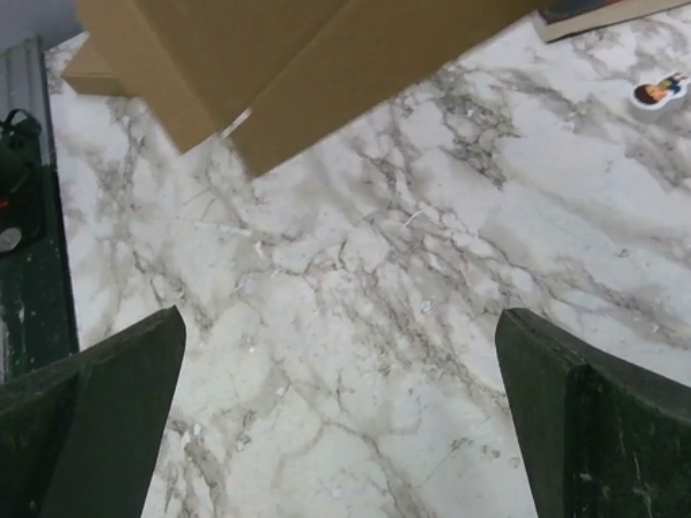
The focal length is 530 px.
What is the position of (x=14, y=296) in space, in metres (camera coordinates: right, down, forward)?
(-0.315, 0.036, 0.513)

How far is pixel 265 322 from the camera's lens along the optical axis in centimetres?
42.4

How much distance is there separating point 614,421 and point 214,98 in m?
0.240

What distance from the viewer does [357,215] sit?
1.480ft

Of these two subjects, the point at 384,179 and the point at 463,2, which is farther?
the point at 384,179

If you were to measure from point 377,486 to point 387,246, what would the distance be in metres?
0.178

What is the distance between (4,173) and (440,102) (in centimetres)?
45.6

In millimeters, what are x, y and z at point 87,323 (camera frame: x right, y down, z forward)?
(-227, 57, 474)

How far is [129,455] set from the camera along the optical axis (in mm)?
114

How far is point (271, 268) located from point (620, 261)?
0.269 meters

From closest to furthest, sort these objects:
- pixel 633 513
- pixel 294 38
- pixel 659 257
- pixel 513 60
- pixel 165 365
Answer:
1. pixel 633 513
2. pixel 165 365
3. pixel 294 38
4. pixel 659 257
5. pixel 513 60

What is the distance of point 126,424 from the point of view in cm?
11.3

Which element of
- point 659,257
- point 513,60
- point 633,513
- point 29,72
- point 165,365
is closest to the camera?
point 633,513

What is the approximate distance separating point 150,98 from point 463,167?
26.2 centimetres

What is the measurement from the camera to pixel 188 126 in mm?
281

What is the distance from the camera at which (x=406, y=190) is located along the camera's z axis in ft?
1.477

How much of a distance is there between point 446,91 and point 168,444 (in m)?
0.383

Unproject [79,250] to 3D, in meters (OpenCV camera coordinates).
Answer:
(-0.258, -0.008, 0.523)

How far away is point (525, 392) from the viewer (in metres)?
0.126

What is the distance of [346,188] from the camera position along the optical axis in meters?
0.469

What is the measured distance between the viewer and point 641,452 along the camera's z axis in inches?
2.92

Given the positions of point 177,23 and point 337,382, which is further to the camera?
point 337,382

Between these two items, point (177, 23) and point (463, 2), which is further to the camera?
point (177, 23)
